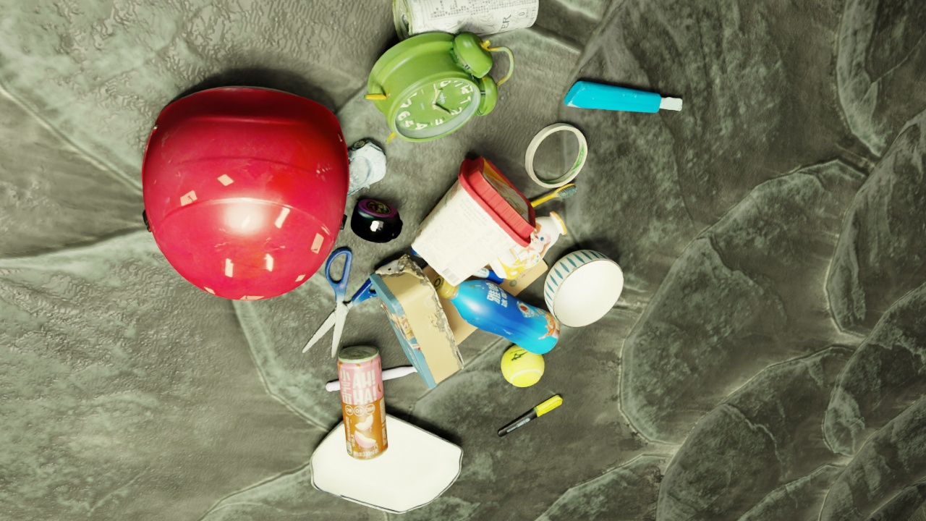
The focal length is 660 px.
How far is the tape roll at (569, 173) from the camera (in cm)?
86.5
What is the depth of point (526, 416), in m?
1.113
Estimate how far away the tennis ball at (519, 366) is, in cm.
100.9
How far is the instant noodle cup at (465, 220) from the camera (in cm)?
80.4
